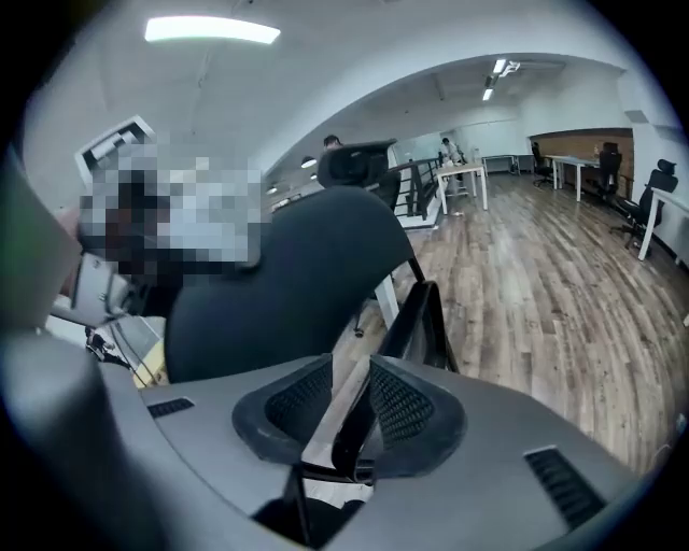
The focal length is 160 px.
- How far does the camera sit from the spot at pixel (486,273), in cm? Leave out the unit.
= 115.5
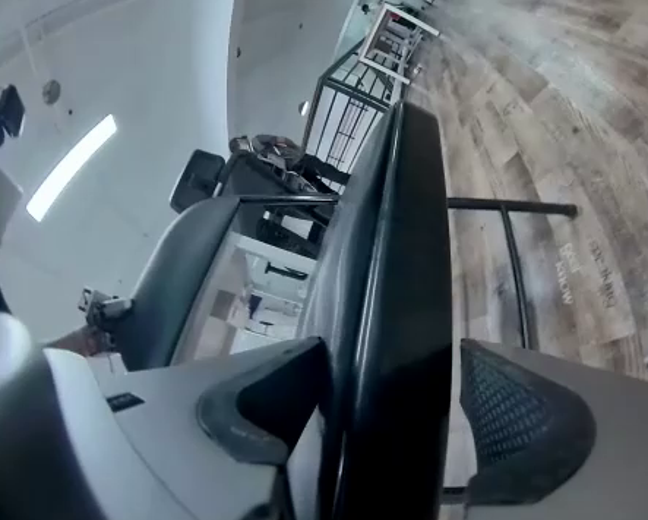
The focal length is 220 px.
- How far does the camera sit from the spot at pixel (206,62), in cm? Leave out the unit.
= 213.8
